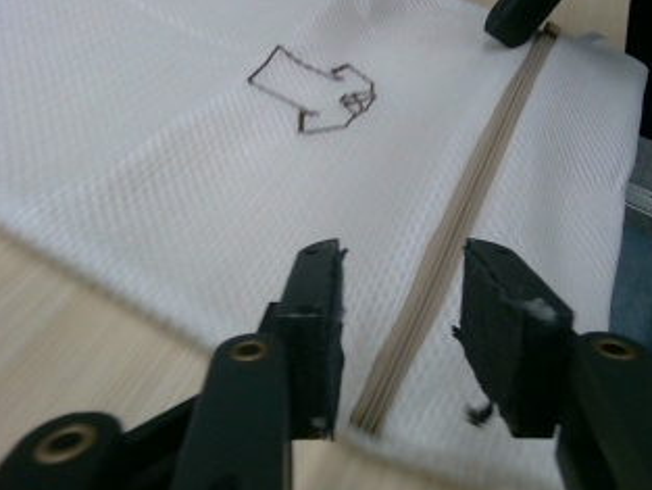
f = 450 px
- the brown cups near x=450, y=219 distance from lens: No brown cups visible.
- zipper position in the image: x=467, y=190
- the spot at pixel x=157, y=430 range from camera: 0.064 m.
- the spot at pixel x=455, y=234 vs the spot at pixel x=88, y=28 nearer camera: The spot at pixel x=455, y=234.
